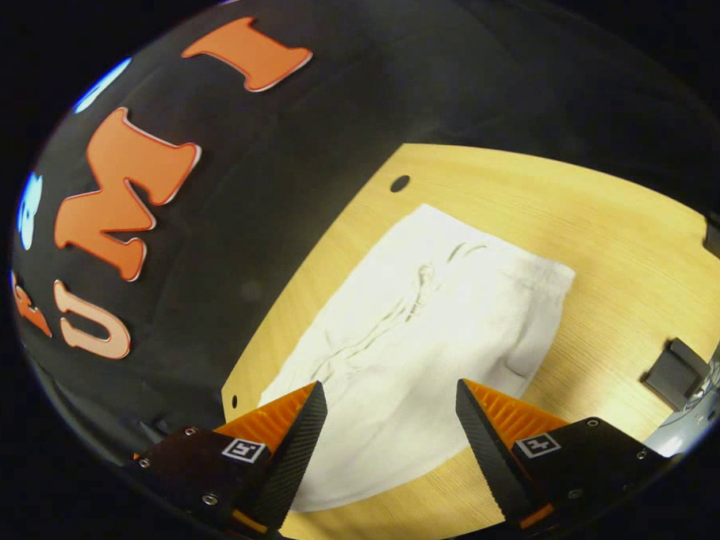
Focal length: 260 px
Operator: distance camera the spot at [543, 351]
Reply in plain English.
Robot: 0.182 m.
Operator: Could you estimate how far the spot at [589, 228] is from the camera? Reply in plain English.
Robot: Estimated at 0.195 m.
Operator: Is the gap between the camera and the spot at [405, 302] smaller than 0.2 m? Return a boolean.
Robot: False
Operator: what depth is the spot at [408, 446] at
Reply in plain English.
Robot: About 0.216 m.
Operator: The spot at [503, 282] or the spot at [569, 390]: which one is nearer the camera? Reply in plain English.
Robot: The spot at [569, 390], it seems.
Operator: Guess how far the spot at [438, 204] is from the lens. Reply in plain English.
Robot: 0.406 m.
Operator: distance from the spot at [438, 204] to the spot at [503, 282]? Reply in plain English.
Robot: About 0.219 m.
